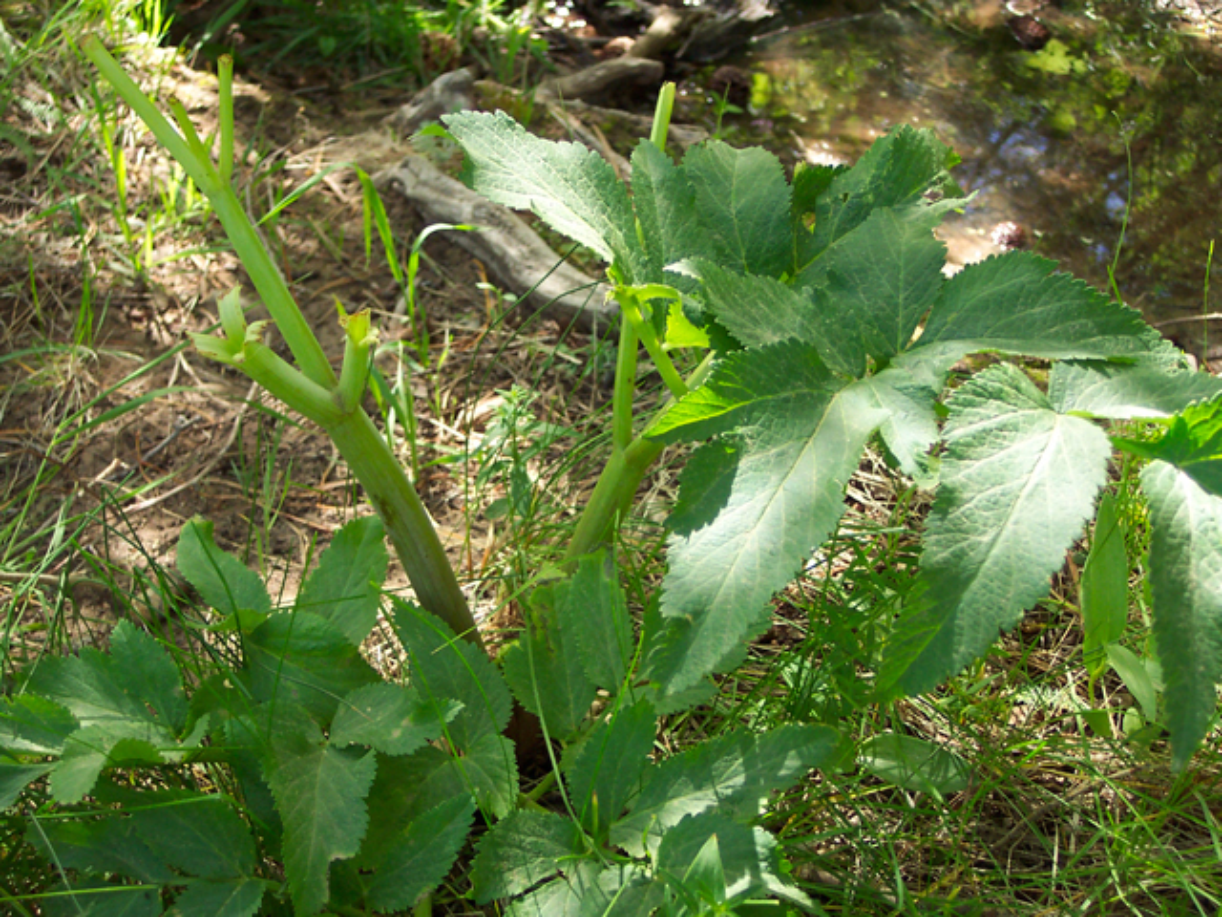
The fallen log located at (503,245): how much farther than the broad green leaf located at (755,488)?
28.7 inches

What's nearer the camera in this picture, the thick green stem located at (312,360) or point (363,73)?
the thick green stem located at (312,360)

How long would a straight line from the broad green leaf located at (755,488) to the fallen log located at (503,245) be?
31.3 inches

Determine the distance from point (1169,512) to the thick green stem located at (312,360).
19.4 inches

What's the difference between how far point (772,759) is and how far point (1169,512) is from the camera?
4.5 inches

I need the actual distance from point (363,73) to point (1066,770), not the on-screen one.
51.0 inches

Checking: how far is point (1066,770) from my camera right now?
36.0 inches

